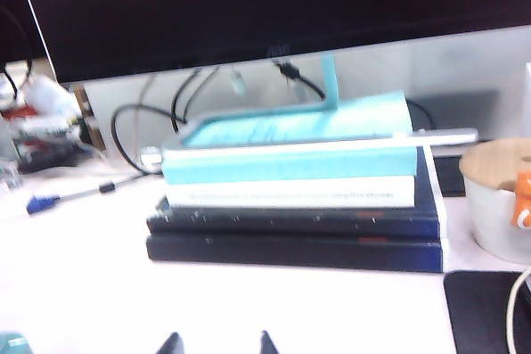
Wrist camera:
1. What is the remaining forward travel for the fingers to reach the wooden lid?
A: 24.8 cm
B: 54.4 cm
A
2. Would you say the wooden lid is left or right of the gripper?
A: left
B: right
B
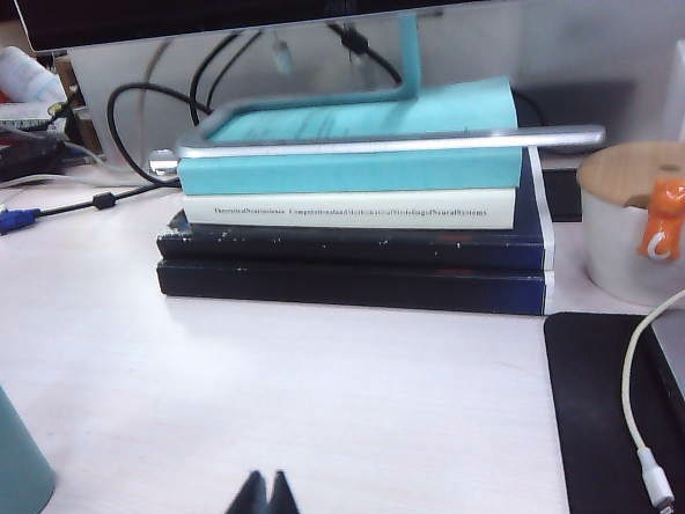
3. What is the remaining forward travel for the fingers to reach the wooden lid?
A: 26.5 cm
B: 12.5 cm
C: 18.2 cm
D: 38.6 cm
A
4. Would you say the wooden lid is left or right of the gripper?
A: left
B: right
B
